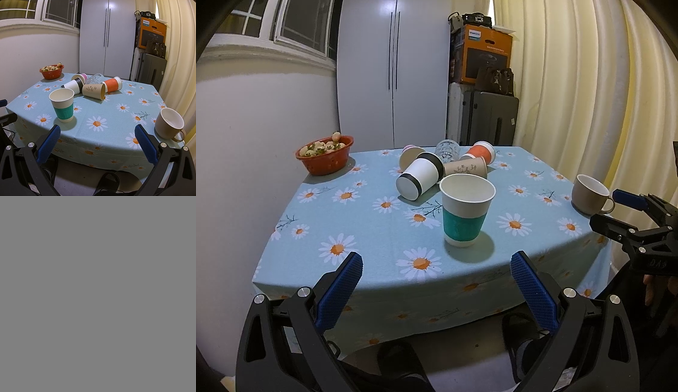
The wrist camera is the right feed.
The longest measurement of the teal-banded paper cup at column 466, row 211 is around ten centimetres.
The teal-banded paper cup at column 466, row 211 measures six centimetres across.
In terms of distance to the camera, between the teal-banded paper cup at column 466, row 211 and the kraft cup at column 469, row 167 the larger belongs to the kraft cup.
